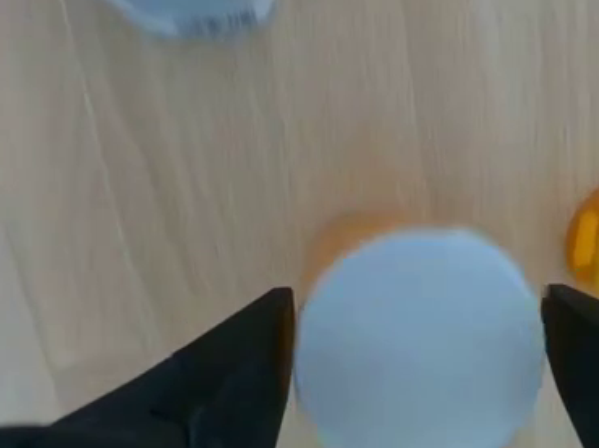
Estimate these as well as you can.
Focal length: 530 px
Turning the image 90 degrees clockwise, in which half would the white cap located at x=418, y=363 land, top or bottom?

bottom

Rotating the image by a half turn, which half holds the white cap located at x=418, y=363, left or right?

left

